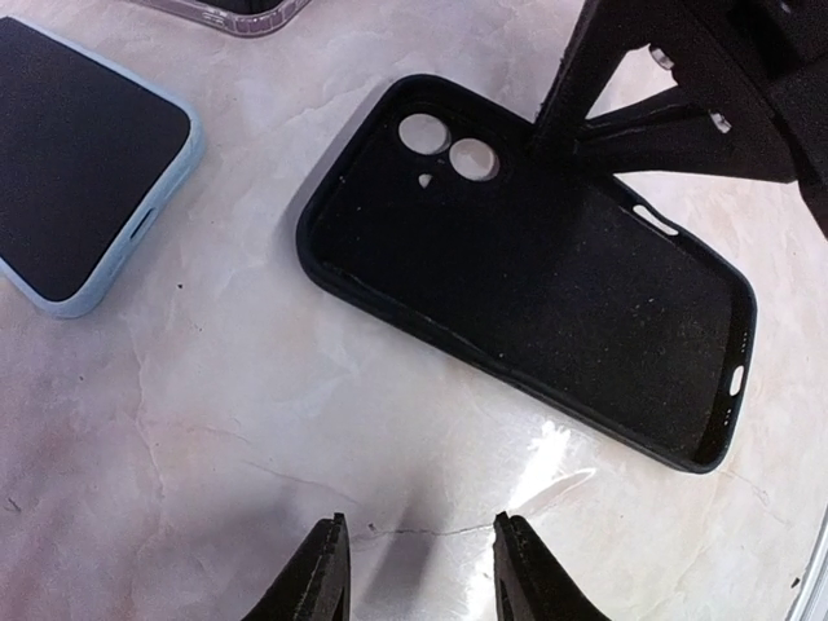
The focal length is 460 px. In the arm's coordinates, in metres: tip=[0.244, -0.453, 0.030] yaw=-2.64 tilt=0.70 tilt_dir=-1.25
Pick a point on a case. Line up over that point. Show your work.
Case: pixel (98, 148)
Where the gripper would land: (408, 517)
Gap right in the image ≈ -0.096 m
Gap up in the image ≈ 0.104 m
Image right, in the arm's axes = (cos(yaw), sin(yaw)) = (cos(-2.64), sin(-2.64)) = (-0.877, -0.481)
Image up, in the arm's axes = (-sin(yaw), cos(yaw)) = (0.481, -0.877)
Move = gap right × image right + gap up × image up = -0.096 × (-0.877, -0.481) + 0.104 × (0.481, -0.877) = (0.134, -0.045) m
New position = tip + move = (0.244, -0.453) + (0.134, -0.045) = (0.378, -0.498) m
Distance to move = √(0.134² + (-0.045)²) = 0.141 m
Lined up to begin with (within 0.02 m)? 0.141 ≥ 0.02, so no
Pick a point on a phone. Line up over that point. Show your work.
Phone: pixel (242, 18)
Where the gripper would land: (408, 517)
Gap right in the image ≈ -0.058 m
Gap up in the image ≈ 0.158 m
Image right, in the arm's axes = (cos(yaw), sin(yaw)) = (cos(-2.64), sin(-2.64)) = (-0.877, -0.481)
Image up, in the arm's axes = (-sin(yaw), cos(yaw)) = (0.481, -0.877)
Move = gap right × image right + gap up × image up = -0.058 × (-0.877, -0.481) + 0.158 × (0.481, -0.877) = (0.127, -0.111) m
New position = tip + move = (0.244, -0.453) + (0.127, -0.111) = (0.371, -0.564) m
Distance to move = √(0.127² + (-0.111)²) = 0.169 m
Lined up to begin with (within 0.02 m)? 0.169 ≥ 0.02, so no
